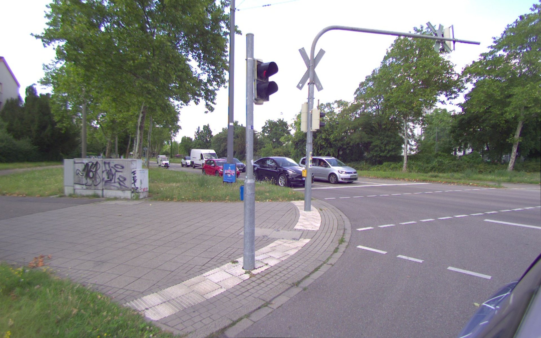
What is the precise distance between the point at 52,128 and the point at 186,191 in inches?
1683

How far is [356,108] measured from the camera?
36.8m

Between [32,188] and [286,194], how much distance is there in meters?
10.7

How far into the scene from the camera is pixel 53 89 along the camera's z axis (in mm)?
17926

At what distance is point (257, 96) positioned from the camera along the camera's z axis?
12.7 feet

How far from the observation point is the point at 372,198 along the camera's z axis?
10763mm

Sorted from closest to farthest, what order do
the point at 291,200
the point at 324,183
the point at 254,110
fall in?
1. the point at 254,110
2. the point at 291,200
3. the point at 324,183

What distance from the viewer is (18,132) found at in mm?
38290

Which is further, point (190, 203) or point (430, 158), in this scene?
point (430, 158)

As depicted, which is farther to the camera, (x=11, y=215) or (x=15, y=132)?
(x=15, y=132)

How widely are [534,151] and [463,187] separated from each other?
30139mm

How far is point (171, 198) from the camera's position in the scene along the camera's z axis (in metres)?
10.1

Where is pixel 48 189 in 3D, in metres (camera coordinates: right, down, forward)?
(-8.84, 0.94, 11.29)

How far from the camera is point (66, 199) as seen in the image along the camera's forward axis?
9.92 metres

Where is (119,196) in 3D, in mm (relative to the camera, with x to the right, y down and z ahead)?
(-5434, 1083, 10345)

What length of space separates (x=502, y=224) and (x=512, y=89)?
2780cm

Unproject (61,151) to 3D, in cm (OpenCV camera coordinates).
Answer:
(-3855, -260, 5260)

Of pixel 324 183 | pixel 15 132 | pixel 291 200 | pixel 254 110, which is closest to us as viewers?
pixel 254 110

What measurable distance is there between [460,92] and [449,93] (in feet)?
5.54

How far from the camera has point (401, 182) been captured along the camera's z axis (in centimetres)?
1727

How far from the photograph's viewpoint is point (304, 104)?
8435mm

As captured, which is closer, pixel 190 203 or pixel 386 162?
pixel 190 203

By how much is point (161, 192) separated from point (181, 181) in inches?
199
